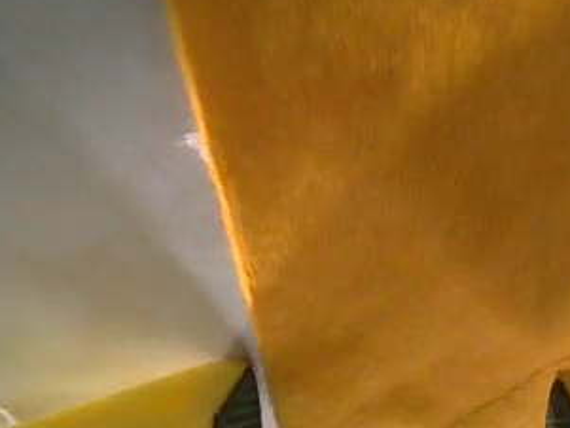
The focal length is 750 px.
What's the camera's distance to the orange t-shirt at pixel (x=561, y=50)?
71 millimetres
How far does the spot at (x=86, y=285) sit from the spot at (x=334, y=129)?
31 millimetres
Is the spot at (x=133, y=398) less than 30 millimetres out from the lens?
No
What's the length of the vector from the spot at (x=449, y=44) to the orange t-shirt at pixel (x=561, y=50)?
13 millimetres
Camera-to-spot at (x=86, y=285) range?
82 millimetres
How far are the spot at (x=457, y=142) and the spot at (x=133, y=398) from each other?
43 millimetres
